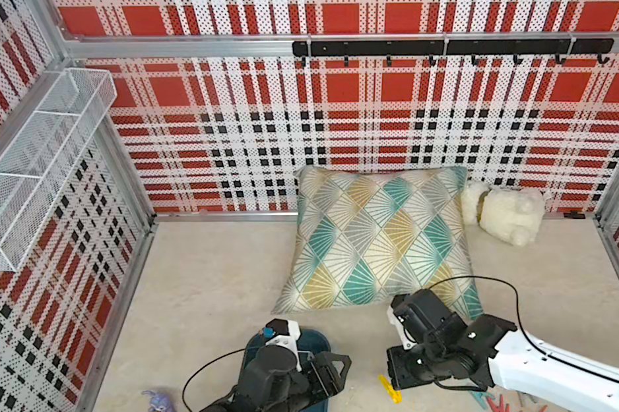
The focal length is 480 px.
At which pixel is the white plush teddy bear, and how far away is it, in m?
(503, 217), 1.130 m
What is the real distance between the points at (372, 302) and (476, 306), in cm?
20.4
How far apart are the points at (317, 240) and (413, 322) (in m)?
0.385
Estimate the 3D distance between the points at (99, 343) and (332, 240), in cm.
57.1
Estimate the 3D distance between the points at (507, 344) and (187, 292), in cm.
76.3
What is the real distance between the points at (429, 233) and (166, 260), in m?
0.636
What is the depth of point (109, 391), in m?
0.946
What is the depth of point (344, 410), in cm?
90.6
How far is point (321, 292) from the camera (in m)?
0.949
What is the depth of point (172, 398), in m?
0.928
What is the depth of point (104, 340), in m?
1.065
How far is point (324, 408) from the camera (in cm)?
83.7
